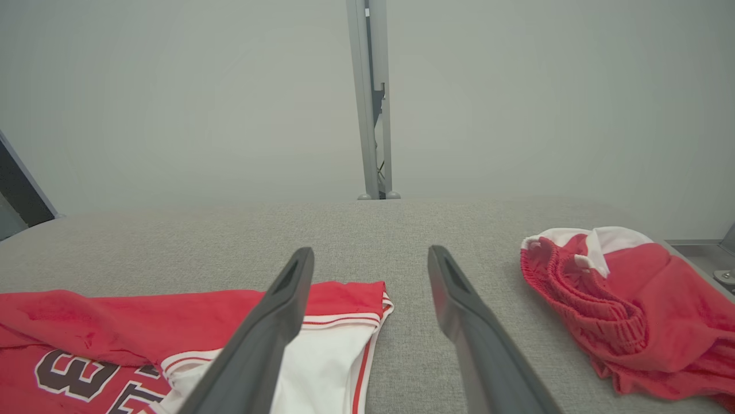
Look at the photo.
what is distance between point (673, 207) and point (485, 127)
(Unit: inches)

About 22.3 in

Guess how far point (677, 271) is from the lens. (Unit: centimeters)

About 21.6 cm

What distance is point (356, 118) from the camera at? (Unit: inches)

About 26.1 in

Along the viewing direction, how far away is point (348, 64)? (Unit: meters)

About 0.602 m

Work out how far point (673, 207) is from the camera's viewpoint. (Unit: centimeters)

About 70.7 cm

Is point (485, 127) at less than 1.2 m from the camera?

Yes

